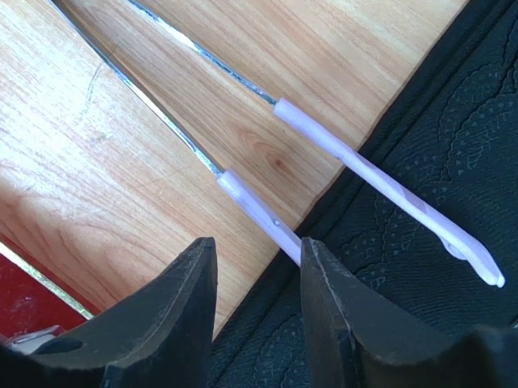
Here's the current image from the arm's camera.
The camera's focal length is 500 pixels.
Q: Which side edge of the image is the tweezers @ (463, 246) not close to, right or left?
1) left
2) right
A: 1
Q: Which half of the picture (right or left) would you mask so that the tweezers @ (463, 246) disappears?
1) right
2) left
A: 1
